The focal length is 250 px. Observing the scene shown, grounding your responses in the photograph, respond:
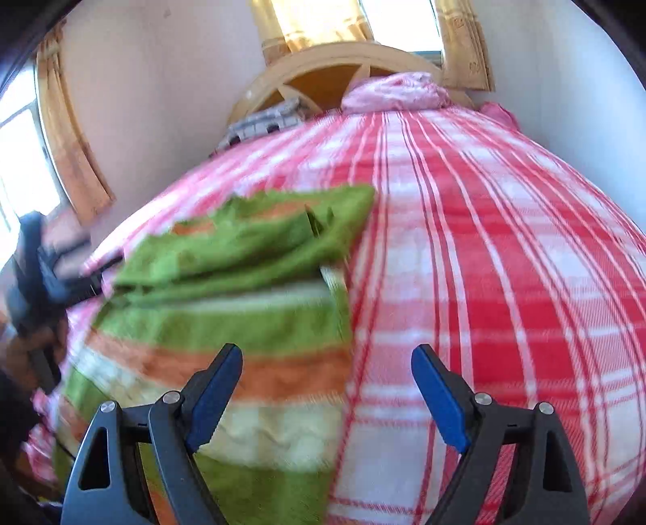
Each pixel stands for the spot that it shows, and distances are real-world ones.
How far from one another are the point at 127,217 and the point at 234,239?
1731mm

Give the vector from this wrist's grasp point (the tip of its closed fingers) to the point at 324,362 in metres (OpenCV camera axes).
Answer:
(-0.001, 0.012, 0.008)

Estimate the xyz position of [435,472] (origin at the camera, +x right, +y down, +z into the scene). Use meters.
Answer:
(0.052, 0.093, 0.082)

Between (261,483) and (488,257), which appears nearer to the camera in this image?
(261,483)

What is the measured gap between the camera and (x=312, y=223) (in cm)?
22.9

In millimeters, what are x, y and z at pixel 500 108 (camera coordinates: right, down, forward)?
(1061, -1024, 946)

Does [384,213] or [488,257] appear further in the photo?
[384,213]

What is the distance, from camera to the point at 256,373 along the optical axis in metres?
0.144

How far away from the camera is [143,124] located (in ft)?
4.342

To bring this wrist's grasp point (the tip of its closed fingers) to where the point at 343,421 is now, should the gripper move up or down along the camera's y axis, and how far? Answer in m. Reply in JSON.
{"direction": "down", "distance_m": 0.040}

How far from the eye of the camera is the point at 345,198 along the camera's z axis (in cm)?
28.6

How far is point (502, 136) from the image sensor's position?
1.493 ft

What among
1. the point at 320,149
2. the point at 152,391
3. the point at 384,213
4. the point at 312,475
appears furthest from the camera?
the point at 320,149

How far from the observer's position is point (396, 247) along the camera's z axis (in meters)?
0.221

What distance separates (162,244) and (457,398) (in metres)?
0.438

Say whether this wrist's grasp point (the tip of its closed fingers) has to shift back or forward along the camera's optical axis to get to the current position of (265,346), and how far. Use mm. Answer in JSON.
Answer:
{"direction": "forward", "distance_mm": 30}

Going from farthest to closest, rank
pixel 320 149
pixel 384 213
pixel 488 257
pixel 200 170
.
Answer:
pixel 200 170, pixel 320 149, pixel 384 213, pixel 488 257

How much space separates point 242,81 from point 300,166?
1595 mm

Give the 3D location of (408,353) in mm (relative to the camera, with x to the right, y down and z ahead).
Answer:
(50, 45, 137)

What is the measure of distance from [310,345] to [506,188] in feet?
1.070

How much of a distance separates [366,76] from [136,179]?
1793 millimetres

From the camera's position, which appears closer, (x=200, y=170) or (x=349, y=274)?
(x=349, y=274)

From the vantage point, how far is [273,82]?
4.329 ft

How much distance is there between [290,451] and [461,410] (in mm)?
86

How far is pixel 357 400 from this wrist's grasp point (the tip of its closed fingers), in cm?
3.6

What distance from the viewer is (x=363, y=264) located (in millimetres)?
213

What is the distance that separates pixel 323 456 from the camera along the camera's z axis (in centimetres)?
9.7
